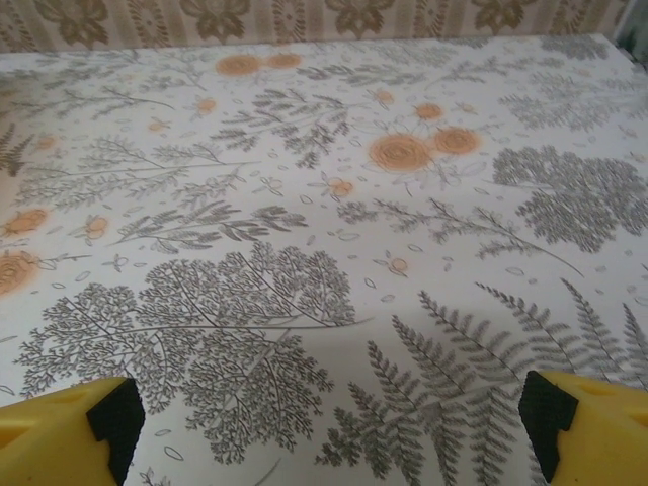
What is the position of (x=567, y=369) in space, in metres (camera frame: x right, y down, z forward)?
(0.104, 0.055, 0.169)

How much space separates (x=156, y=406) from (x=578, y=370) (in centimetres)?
18.0

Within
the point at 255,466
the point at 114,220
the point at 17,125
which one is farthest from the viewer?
the point at 17,125

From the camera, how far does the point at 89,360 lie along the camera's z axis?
0.581 ft

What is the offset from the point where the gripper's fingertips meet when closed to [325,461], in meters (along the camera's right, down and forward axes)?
(-0.002, 0.047, 0.056)

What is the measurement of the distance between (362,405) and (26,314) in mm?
169

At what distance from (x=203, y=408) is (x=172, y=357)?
0.029 m

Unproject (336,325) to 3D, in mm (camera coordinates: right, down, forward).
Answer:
(5, 39, 185)

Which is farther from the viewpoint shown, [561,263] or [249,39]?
[249,39]

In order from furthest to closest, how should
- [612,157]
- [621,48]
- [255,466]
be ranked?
[621,48], [612,157], [255,466]

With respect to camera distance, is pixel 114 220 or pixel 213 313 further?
pixel 114 220

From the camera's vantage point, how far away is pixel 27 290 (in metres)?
0.203

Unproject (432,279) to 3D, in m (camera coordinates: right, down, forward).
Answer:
(0.054, 0.019, 0.200)

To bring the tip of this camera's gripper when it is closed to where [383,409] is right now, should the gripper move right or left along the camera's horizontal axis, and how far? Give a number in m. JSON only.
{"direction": "right", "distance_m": 0.022}

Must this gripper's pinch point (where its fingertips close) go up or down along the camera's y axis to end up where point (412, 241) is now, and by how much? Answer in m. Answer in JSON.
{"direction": "up", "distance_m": 0.036}

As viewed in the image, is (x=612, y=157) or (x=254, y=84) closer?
(x=612, y=157)

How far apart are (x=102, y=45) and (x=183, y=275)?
339 mm

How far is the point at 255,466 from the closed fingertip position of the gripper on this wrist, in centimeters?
7.9

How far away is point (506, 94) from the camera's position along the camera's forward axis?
30.8 centimetres

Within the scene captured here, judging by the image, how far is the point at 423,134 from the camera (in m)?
0.278

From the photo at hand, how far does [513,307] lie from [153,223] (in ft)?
0.657

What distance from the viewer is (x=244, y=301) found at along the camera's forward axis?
0.641 feet

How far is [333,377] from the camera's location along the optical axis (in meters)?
0.170

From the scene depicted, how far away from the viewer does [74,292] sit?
0.659 ft

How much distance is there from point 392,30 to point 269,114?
187mm

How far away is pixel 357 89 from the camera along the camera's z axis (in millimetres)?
317

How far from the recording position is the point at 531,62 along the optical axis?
34.0 centimetres
